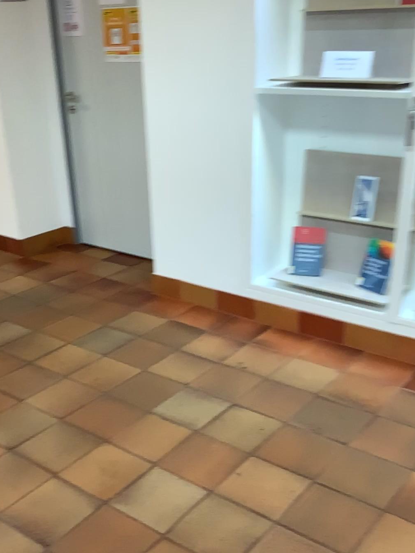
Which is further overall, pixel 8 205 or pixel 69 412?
pixel 8 205

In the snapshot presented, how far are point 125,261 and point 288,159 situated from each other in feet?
4.63

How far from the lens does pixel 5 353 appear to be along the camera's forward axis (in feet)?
10.3

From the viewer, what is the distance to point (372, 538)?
78.1 inches

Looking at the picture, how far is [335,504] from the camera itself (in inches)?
83.9

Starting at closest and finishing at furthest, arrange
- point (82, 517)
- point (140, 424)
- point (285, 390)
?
point (82, 517)
point (140, 424)
point (285, 390)

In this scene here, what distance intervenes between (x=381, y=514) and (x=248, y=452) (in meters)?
0.52

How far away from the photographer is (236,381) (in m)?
2.89

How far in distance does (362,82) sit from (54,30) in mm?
2124

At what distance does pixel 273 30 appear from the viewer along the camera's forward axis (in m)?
3.21

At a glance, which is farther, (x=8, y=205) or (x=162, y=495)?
(x=8, y=205)

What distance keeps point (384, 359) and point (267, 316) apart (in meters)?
0.65

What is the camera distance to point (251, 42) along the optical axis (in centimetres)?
312

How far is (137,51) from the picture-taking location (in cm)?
380

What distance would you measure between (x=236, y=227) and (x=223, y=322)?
50 centimetres

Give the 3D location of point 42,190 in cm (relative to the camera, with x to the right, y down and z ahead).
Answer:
(-115, -60, 455)

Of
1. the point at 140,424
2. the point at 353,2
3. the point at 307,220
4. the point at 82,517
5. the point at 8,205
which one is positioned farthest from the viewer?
the point at 8,205

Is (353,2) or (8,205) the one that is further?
(8,205)

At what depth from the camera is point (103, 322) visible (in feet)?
11.4

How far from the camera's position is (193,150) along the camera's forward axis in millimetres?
3290

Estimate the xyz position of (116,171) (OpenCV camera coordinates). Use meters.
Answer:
(-0.58, -0.67, 4.20)

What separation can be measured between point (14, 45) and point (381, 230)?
262 centimetres

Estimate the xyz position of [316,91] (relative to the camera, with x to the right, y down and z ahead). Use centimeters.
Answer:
(51, -86, 316)
